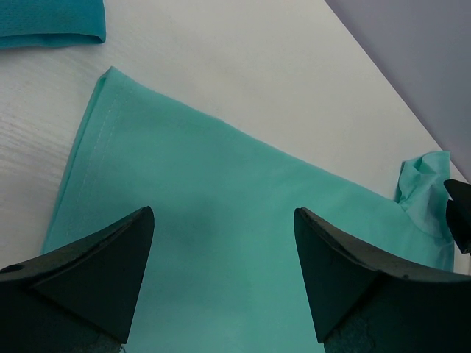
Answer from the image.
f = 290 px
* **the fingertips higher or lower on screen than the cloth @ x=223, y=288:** higher
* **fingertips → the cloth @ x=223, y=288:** 9.9 cm
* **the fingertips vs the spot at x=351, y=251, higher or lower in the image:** higher
